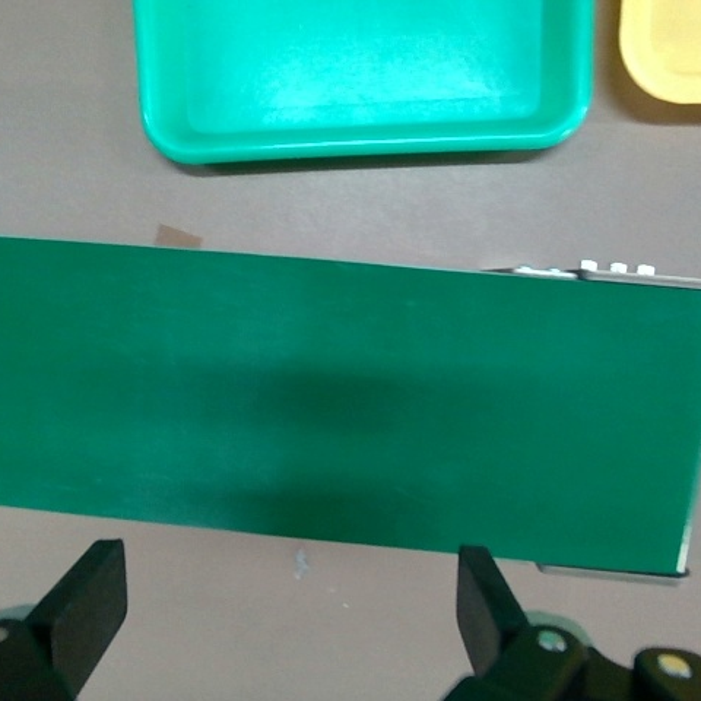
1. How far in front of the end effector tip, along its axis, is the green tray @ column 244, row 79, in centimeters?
~20.0 centimeters
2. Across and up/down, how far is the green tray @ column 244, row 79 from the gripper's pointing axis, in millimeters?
41 millimeters left, then 203 millimeters up
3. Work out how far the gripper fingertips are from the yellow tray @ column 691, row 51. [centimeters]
~35.2 centimeters
